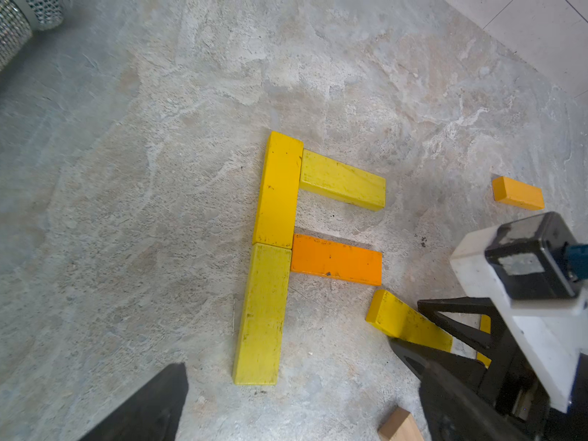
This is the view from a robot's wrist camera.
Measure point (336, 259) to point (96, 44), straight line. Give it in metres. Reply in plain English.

0.227m

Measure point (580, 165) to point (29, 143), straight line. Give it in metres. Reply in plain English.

0.732m

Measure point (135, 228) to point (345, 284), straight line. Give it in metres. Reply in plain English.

0.161m

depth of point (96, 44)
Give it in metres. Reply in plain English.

Depth: 0.184m.

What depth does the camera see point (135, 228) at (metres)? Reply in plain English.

I'd estimate 0.165m.

